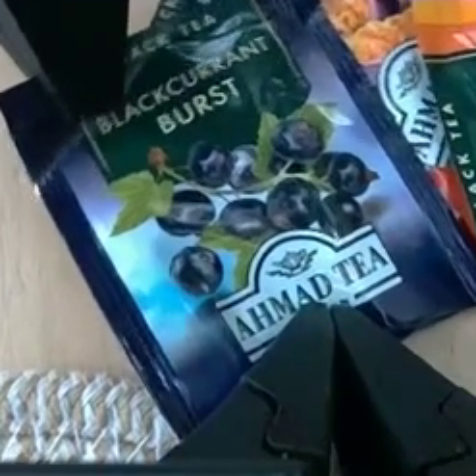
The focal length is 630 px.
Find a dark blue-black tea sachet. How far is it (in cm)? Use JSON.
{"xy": [245, 205], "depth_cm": 10.9}
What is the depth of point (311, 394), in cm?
7.2
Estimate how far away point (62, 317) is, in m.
0.107
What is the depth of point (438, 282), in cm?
10.8
